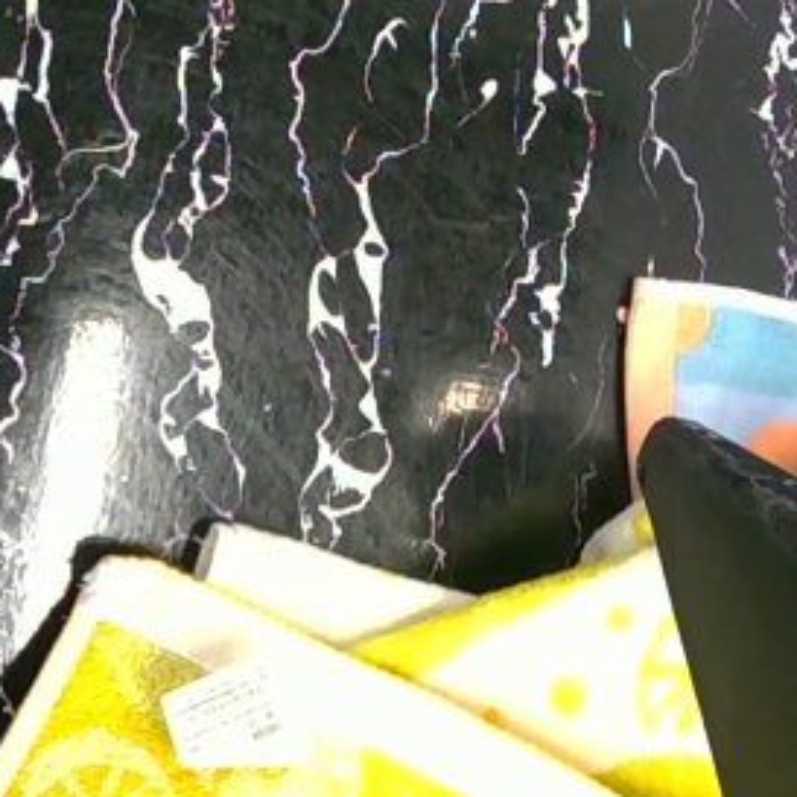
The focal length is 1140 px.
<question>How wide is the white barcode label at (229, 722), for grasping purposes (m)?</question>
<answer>~0.031 meters</answer>
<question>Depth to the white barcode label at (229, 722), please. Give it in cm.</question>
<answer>~29.4 centimeters</answer>
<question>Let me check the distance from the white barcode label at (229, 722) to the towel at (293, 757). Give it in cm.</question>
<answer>~2.2 centimeters</answer>
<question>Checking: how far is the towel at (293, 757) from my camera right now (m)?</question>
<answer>~0.303 meters</answer>
